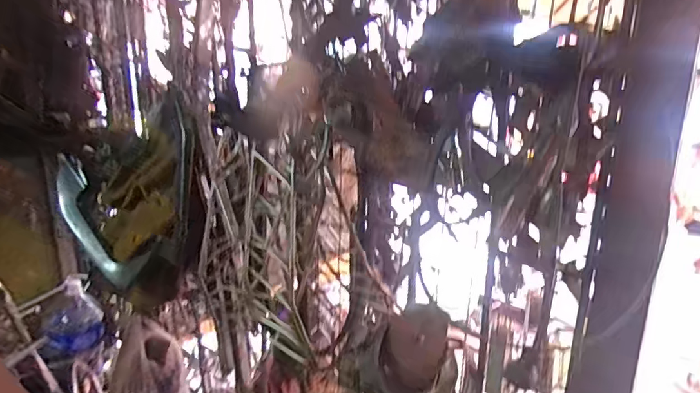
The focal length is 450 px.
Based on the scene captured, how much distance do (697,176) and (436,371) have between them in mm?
1886

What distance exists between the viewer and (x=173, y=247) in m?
0.692

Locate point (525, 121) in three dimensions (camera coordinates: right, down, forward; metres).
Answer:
(0.209, -0.089, 0.534)

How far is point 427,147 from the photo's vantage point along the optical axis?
2.104ft

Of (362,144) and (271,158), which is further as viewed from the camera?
(271,158)

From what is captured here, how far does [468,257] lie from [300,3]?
0.479 metres

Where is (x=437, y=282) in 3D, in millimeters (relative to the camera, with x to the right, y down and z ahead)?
(133, 131, 681)

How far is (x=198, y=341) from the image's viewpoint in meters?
1.182

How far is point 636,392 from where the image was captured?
6.878 feet

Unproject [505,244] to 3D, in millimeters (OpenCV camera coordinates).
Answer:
(199, 61, 574)

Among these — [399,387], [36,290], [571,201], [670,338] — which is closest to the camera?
[571,201]

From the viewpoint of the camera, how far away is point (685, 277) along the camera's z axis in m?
2.107

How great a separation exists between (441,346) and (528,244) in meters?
0.185

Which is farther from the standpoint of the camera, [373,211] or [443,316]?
[373,211]

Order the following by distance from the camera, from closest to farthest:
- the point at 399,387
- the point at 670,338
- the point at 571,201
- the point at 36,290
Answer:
the point at 571,201
the point at 399,387
the point at 36,290
the point at 670,338

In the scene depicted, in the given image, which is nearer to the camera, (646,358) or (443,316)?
(443,316)

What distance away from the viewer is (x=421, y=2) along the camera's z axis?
622 mm

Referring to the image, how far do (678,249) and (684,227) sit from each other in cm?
10.4

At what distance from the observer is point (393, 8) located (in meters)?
0.629

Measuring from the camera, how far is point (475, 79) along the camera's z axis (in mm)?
523

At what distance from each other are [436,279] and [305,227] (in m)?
0.292

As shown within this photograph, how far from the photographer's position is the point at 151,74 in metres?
0.974

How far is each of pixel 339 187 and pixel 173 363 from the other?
1.890 feet
